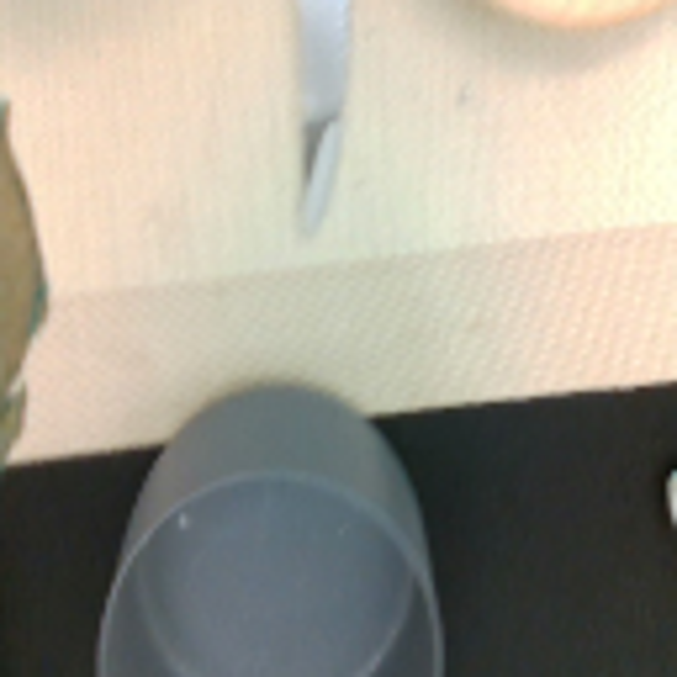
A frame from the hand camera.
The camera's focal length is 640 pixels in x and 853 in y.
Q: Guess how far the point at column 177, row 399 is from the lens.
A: 23.0 cm
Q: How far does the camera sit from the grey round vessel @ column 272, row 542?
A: 24.8 cm
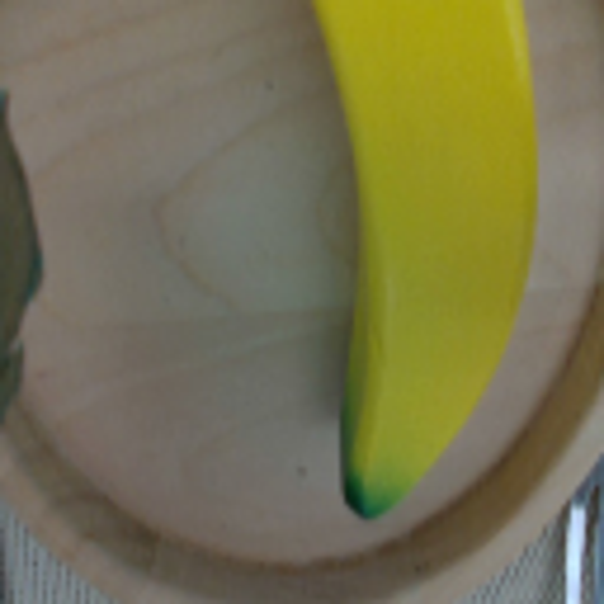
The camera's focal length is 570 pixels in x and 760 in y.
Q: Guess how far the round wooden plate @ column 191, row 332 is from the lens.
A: 10.1 cm
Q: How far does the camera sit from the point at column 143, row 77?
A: 8.9 cm
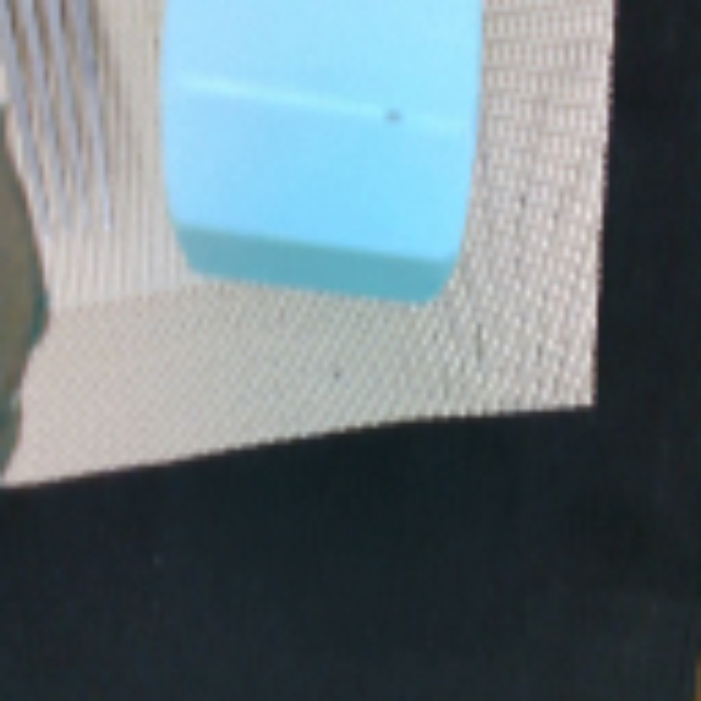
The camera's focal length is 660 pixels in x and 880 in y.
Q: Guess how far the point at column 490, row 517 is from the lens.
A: 21.8 cm
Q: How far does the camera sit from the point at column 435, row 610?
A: 23.1 cm
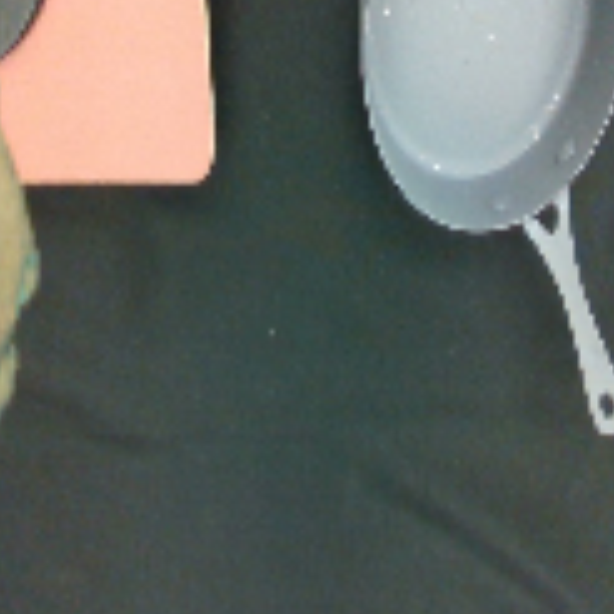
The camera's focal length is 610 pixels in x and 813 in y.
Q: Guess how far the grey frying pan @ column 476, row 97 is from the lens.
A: 29.0 cm
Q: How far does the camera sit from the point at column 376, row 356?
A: 33.2 cm
